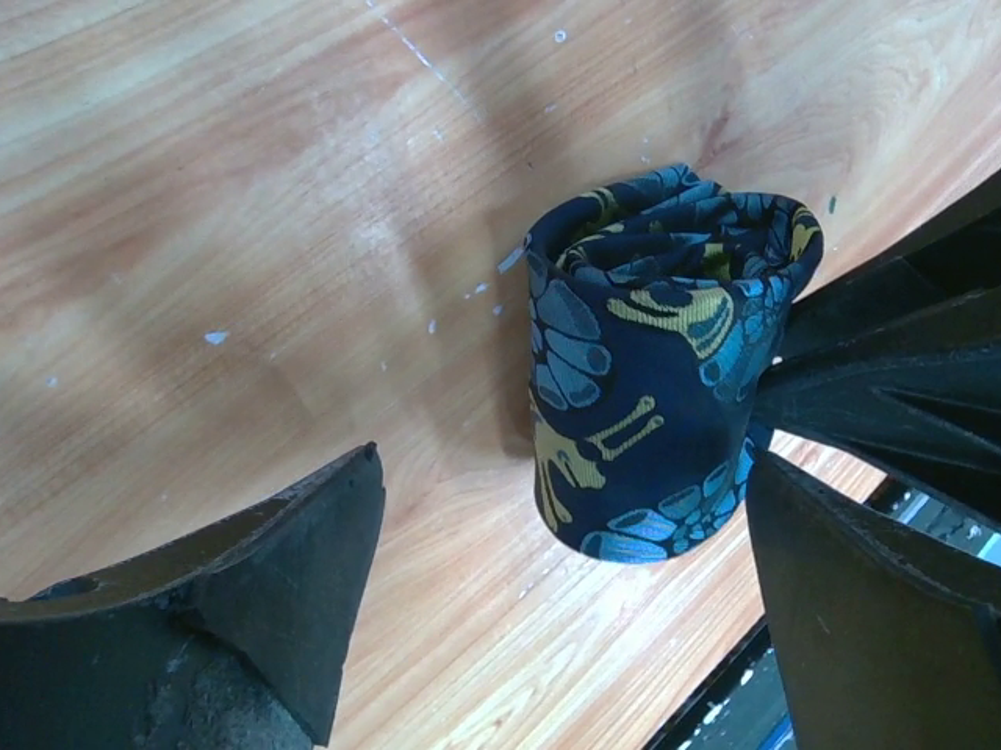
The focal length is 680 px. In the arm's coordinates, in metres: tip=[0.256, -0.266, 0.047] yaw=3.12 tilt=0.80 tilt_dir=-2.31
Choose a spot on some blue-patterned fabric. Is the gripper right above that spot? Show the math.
Blue-patterned fabric: pixel (671, 261)
Spot straight below the gripper: (540, 445)
Gap right in the picture ≈ 0.037 m
Gap up in the picture ≈ 0.040 m
Picture right, in the arm's axes = (cos(yaw), sin(yaw)) = (cos(3.12), sin(3.12)) = (-1.000, 0.022)
Picture up, in the arm's axes = (-sin(yaw), cos(yaw)) = (-0.022, -1.000)
Move = gap right × picture right + gap up × picture up = 0.037 × (-1.000, 0.022) + 0.040 × (-0.022, -1.000) = (-0.038, -0.039) m
New position = tip + move = (0.256, -0.266) + (-0.038, -0.039) = (0.218, -0.305) m
Length of the move = √((-0.038)² + (-0.039)²) = 0.054 m
Lined up (within 0.02 m)? 0.054 ≥ 0.02, so no
